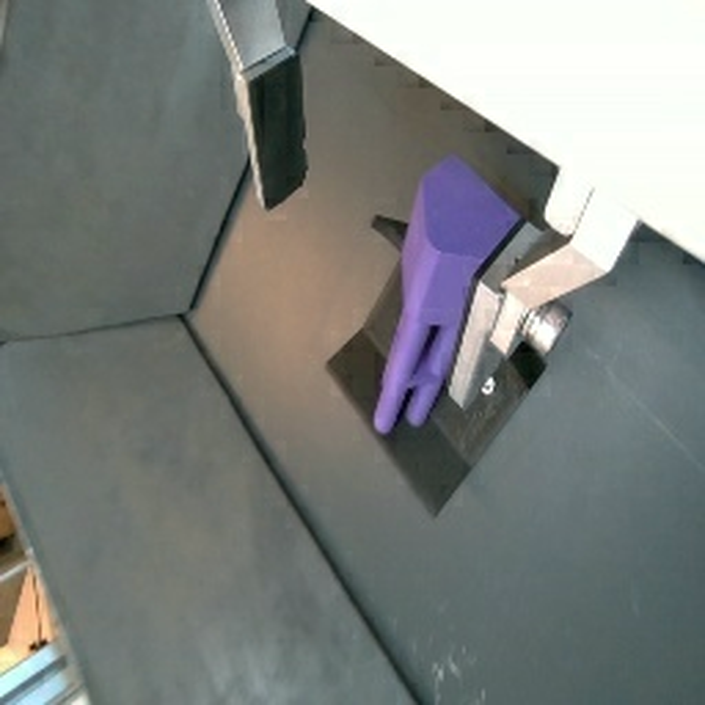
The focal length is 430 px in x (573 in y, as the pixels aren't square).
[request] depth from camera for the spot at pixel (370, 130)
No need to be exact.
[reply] 0.34 meters
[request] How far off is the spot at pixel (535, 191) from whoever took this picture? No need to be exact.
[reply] 0.29 meters
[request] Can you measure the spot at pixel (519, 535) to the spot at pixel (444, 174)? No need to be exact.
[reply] 0.21 meters
